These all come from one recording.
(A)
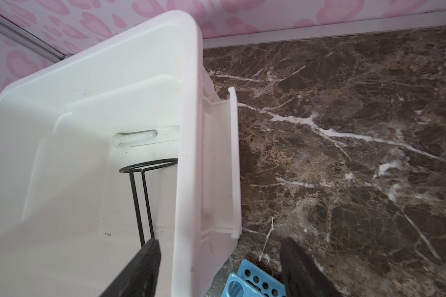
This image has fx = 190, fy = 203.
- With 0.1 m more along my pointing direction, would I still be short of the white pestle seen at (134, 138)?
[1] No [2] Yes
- 2
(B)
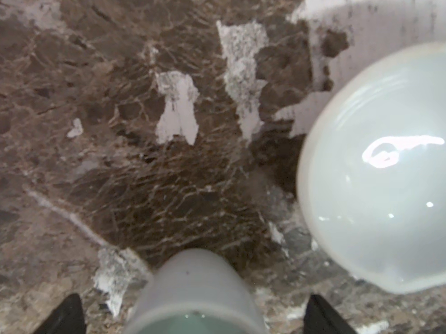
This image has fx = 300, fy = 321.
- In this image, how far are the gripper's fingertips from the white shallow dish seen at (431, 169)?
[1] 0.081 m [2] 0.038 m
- 1
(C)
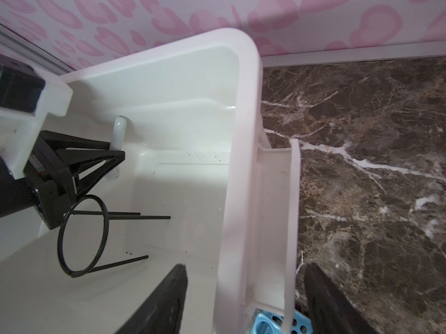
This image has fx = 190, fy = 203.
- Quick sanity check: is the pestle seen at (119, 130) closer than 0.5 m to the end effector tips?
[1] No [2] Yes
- 2
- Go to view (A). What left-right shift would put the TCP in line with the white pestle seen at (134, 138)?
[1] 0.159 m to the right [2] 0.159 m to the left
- 2
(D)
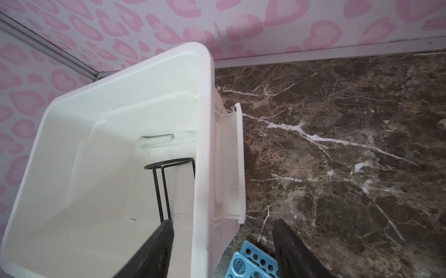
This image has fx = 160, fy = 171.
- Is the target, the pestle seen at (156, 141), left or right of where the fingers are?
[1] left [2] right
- 1
